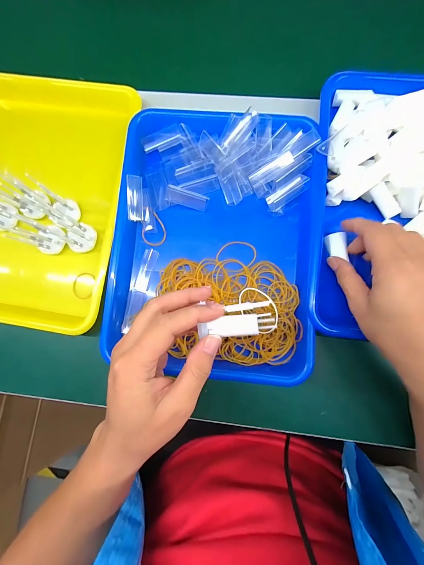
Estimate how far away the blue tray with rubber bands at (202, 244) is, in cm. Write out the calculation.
Edges: (212, 112), (212, 379)
Physical size ≈ 33.9 cm
Size in the image = 379 - 112 = 267 px
Focal length ≈ 260 px
Depth = focal length · physical size / size in the image = 260 · 33.9 / 267 = 33.0 cm
